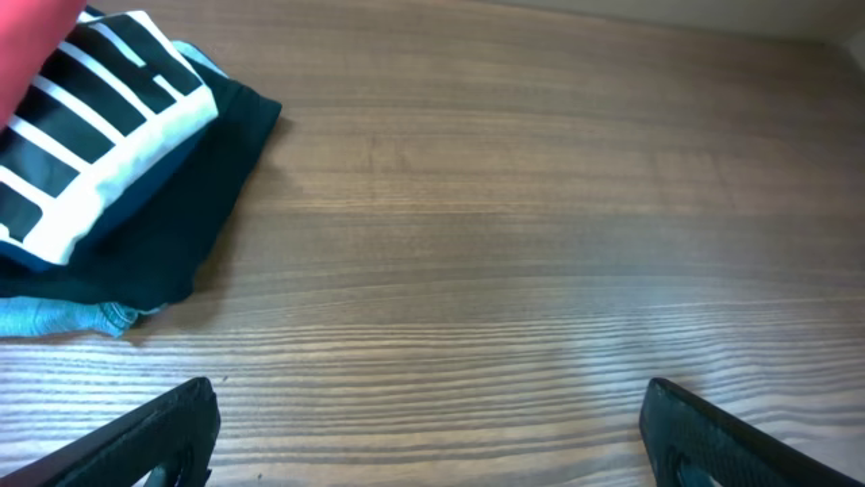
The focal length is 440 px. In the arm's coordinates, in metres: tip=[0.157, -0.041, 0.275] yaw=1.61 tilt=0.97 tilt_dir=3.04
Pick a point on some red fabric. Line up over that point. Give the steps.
Red fabric: at (37, 20)
Where the gripper would land: (356, 461)
Gap right in the picture ~ -0.211 m
Gap up in the picture ~ 0.212 m
Picture right, in the arm's axes = (cos(yaw), sin(yaw)) = (cos(1.61), sin(1.61)) = (-0.039, 0.999)
Picture up, in the arm's axes = (-sin(yaw), cos(yaw)) = (-0.999, -0.039)
Move = gap right * picture right + gap up * picture up = -0.211 * (-0.039, 0.999) + 0.212 * (-0.999, -0.039) = (-0.204, -0.219) m
Target = tip + move = (0.157, -0.041) + (-0.204, -0.219) = (-0.047, -0.260) m
Length of the move = sqrt((-0.204)**2 + (-0.219)**2) = 0.299 m
Already lined up (within 0.02 m)? 0.299 >= 0.02, so no
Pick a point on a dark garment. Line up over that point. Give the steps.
Dark garment: at (133, 271)
Where the gripper would land: (356, 461)
Gap right in the picture ~ -0.176 m
Gap up in the picture ~ 0.117 m
Picture right, in the arm's axes = (cos(yaw), sin(yaw)) = (cos(1.61), sin(1.61)) = (-0.039, 0.999)
Picture up, in the arm's axes = (-sin(yaw), cos(yaw)) = (-0.999, -0.039)
Move = gap right * picture right + gap up * picture up = -0.176 * (-0.039, 0.999) + 0.117 * (-0.999, -0.039) = (-0.110, -0.180) m
Target = tip + move = (0.157, -0.041) + (-0.110, -0.180) = (0.047, -0.221) m
Length of the move = sqrt((-0.110)**2 + (-0.180)**2) = 0.211 m
Already lined up (within 0.02 m)? 0.211 >= 0.02, so no
